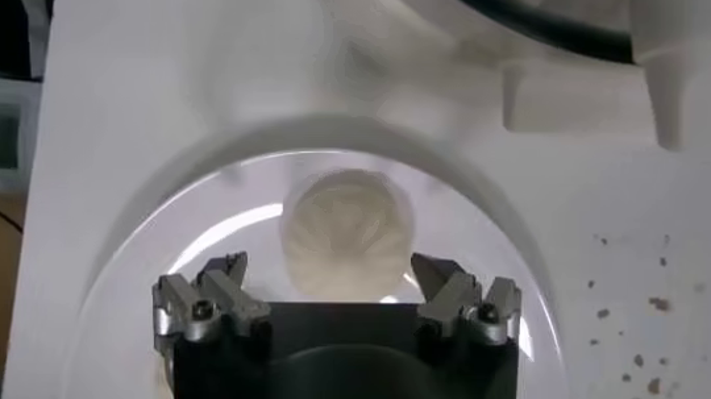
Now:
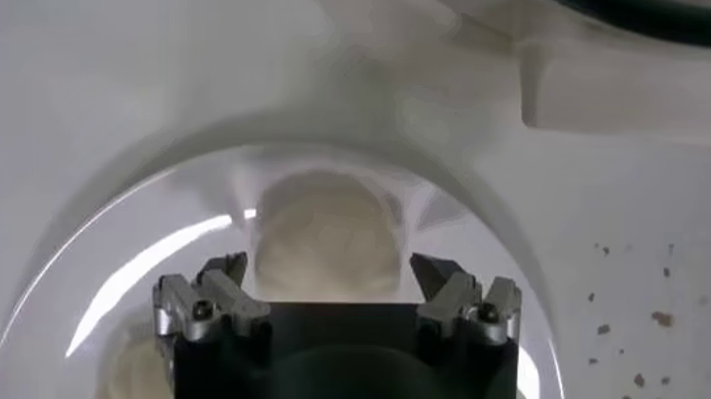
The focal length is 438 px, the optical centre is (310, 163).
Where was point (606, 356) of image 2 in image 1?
[606, 337]
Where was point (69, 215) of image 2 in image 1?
[125, 212]
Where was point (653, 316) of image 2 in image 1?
[651, 301]
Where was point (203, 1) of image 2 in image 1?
[236, 26]
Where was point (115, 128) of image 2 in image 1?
[163, 137]
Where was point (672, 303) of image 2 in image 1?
[668, 290]
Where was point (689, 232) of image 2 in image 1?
[684, 223]
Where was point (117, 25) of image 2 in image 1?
[164, 49]
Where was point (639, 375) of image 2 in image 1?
[638, 356]
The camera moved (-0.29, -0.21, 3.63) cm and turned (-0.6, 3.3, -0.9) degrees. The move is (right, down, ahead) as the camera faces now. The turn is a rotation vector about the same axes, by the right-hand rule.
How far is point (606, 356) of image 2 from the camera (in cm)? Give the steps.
Same point in image 1: (606, 337)
Lens distortion: small
Without the rotation = (606, 337) rotated by (0.6, -3.3, 0.9) degrees = (567, 330)
Parallax in x = 567 − 606 = -39 px
Pixels from centre = 567 − 310 = 257 px
Depth = (focal length × move right − pixels from centre × move ahead) / parallax = (438 × (-0.29) − 257 × 3.63) / (-39) = (-127.02 − 932.91) / (-39) = -1059.93 / (-39) = 27.2 cm
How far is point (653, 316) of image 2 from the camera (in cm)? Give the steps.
Same point in image 1: (651, 301)
Lens distortion: small
Without the rotation = (651, 301) rotated by (0.6, -3.3, 0.9) degrees = (609, 295)
Parallax in x = 609 − 653 = -44 px
Pixels from centre = 609 − 310 = 299 px
Depth = (focal length × move right − pixels from centre × move ahead) / parallax = (438 × (-0.29) − 299 × 3.63) / (-44) = (-127.02 − 1085.37) / (-44) = -1212.39 / (-44) = 27.6 cm
